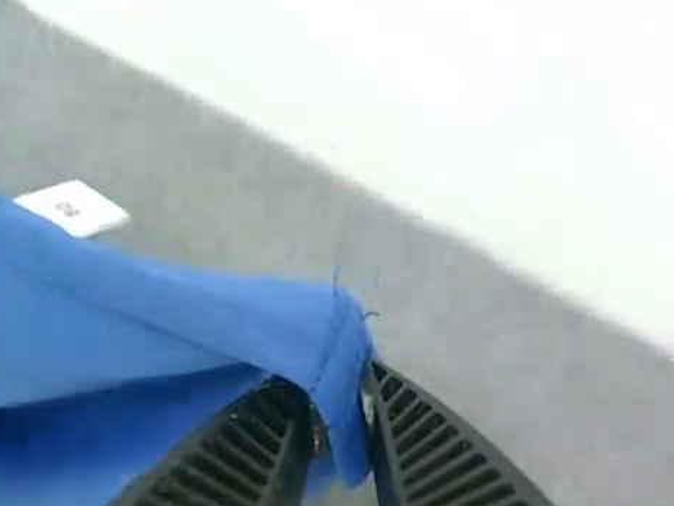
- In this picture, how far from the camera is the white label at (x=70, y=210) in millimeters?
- about 453mm
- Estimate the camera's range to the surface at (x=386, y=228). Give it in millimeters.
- about 539mm
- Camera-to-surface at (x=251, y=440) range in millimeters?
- about 106mm
